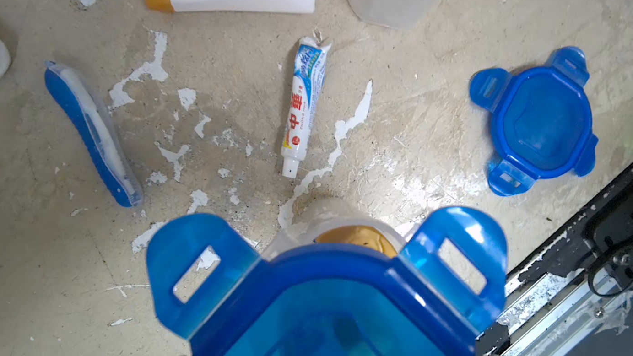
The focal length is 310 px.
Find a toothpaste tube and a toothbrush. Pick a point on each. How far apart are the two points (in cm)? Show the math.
Toothpaste tube: at (305, 108), depth ≈ 22.9 cm
Toothbrush: at (90, 135), depth ≈ 22.2 cm
Offset across the image ≈ 15.5 cm
Depth offset = 22.9 − 22.2 = 0.7 cm
Straight-line distance = √(offset across the image² + depth offset²) = √(15.5² + 0.7²) = 15.5 cm
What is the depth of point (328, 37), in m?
0.243
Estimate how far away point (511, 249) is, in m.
0.275
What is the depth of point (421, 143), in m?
0.258
